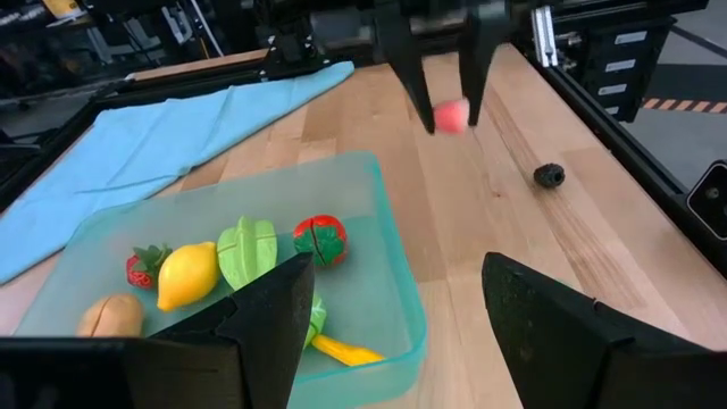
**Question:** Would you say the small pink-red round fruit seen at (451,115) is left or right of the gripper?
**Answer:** Right.

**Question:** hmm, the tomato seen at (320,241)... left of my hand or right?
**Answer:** Left.

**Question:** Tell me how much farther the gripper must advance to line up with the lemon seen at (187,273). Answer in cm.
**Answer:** About 16 centimetres.

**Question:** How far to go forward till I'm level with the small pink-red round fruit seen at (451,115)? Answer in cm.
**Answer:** About 19 centimetres.

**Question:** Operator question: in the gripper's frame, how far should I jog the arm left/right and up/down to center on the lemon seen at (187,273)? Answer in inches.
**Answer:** Left 6 inches and down 4 inches.

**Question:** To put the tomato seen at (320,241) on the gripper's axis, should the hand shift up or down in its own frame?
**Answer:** Down.

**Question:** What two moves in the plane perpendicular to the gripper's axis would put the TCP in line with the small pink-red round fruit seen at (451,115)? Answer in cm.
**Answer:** Right 5 centimetres and up 3 centimetres.

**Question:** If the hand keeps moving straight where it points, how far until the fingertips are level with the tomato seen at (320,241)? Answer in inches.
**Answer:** About 7 inches.

